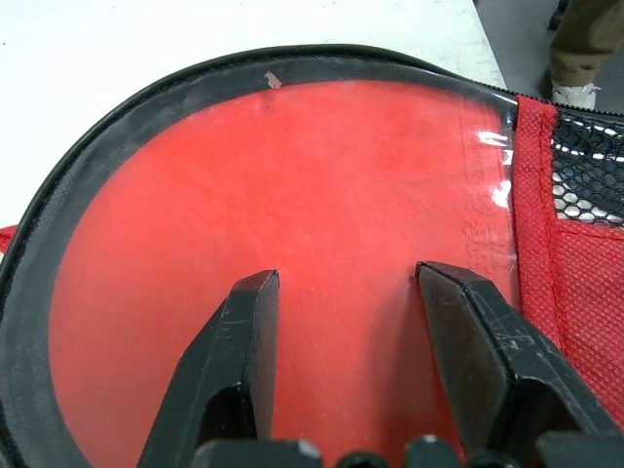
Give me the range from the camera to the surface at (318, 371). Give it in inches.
4.0in

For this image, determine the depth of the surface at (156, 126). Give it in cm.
14.6cm

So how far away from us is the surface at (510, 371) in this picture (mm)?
62mm

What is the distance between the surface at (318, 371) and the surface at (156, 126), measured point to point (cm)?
10.9cm

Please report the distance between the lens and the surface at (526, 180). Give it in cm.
11.6cm

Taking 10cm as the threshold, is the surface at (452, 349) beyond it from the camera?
No

